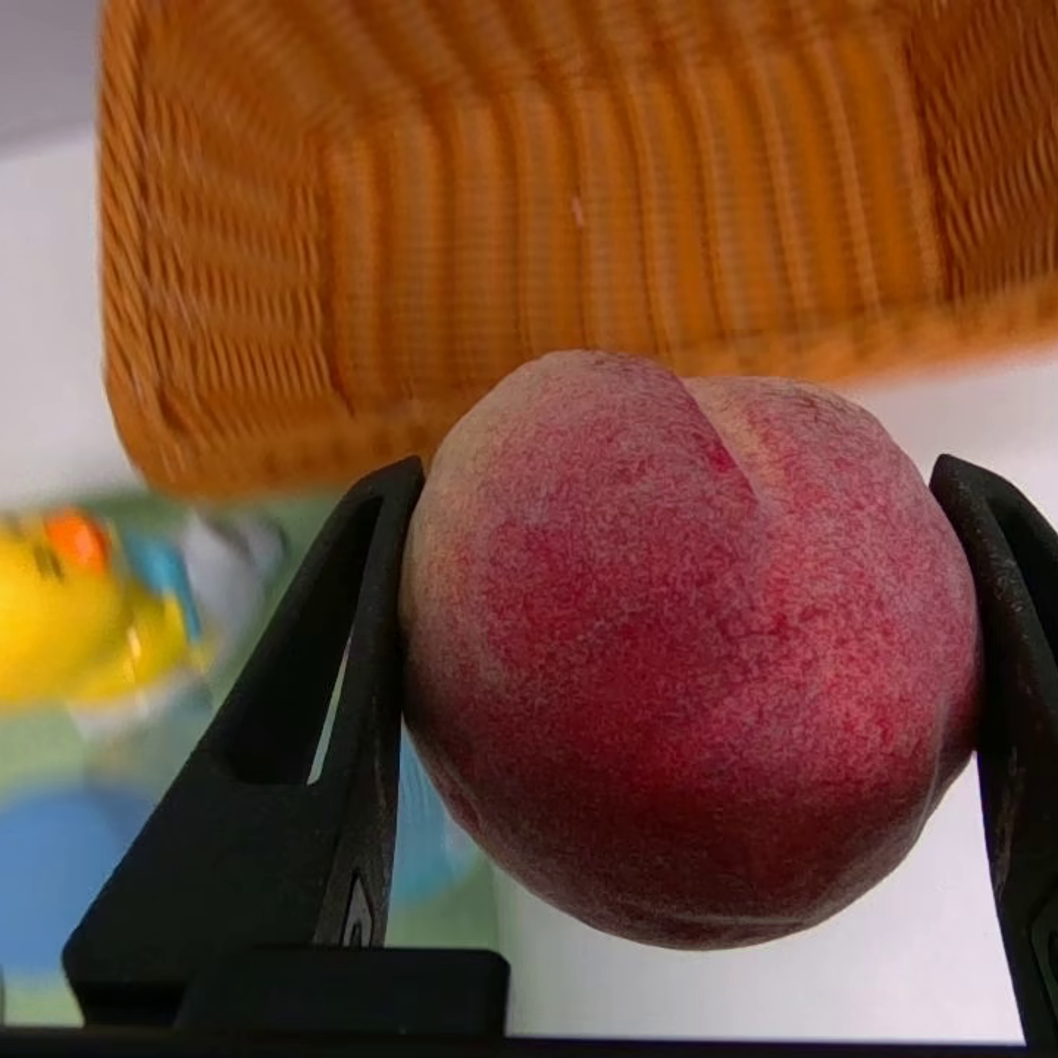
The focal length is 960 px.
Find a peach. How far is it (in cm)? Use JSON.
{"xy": [689, 585], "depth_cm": 9.2}
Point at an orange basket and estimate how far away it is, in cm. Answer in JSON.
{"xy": [820, 188], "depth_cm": 33.0}
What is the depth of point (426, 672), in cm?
10.3
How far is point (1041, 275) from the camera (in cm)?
26.8
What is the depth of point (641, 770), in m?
0.090
